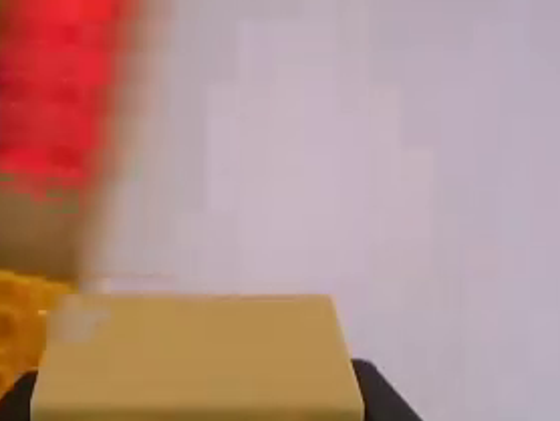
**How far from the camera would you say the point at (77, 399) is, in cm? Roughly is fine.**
8 cm.

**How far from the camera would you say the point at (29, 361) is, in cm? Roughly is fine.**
20 cm.

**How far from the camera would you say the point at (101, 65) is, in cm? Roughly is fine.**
20 cm.

